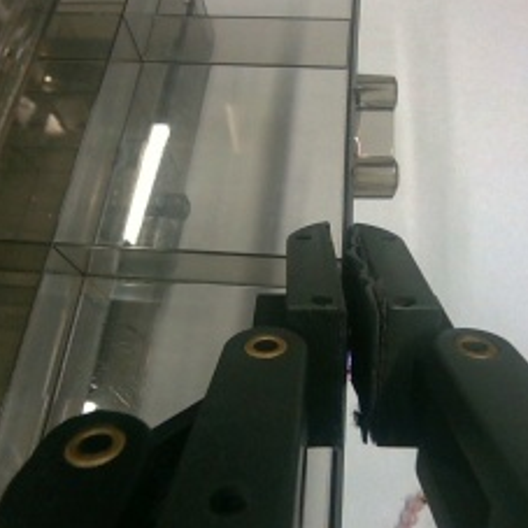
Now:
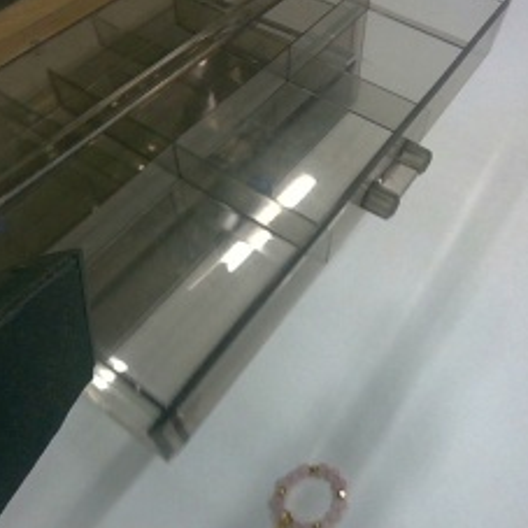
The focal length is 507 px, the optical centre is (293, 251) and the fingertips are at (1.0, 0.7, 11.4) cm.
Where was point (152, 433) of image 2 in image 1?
out of view
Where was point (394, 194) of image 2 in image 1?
[388, 160]
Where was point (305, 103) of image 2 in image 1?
[168, 78]
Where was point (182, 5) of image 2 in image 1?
out of view
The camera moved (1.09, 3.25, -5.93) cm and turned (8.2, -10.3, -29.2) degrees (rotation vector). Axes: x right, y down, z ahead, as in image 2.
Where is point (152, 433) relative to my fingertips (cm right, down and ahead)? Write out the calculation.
Match in image 1: out of view, so can't triangulate
Estimated depth: about 12.0 cm
Right of the camera = (x - centre x) * depth / focal length = (152 - 293) * 12.0 / 507 = -3.3 cm
Down from the camera = (y - centre y) * depth / focal length = (433 - 251) * 12.0 / 507 = 4.3 cm
From the fingertips = (right, down, depth) - fingertips = (-3.3, 4.3, 12.0) - (1.0, 0.7, 11.4) = (-4.3, 3.6, 0.6) cm
Would closing now pinch that exact spot? no
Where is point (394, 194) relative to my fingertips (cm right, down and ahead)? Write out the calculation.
Match in image 1: (388, 160)
Lens distortion: small
Without the rotation = (388, 160) rotated by (-8.2, 10.3, 29.2) degrees = (498, 312)
Shift in y = 312 - 194 = 118 px
Pixels from centre = 312 - 251 = 61 px
Depth = (focal length * move down - pixels from centre * move ahead) / shift = (507 * 3.25 - 61 * (-5.93)) / 118 = (1647.75 - (-361.73)) / 118 = 2009.48 / 118 = 17.0 cm
Right of the camera = (x - centre x) * depth / focal length = (394 - 293) * 17.0 / 507 = 3.4 cm
Down from the camera = (y - centre y) * depth / focal length = (194 - 251) * 17.0 / 507 = -1.9 cm
From the fingertips = (right, down, depth) - fingertips = (3.4, -1.9, 17.0) - (1.0, 0.7, 11.4) = (2.4, -2.6, 5.6) cm
Would closing now pinch that exact spot? no
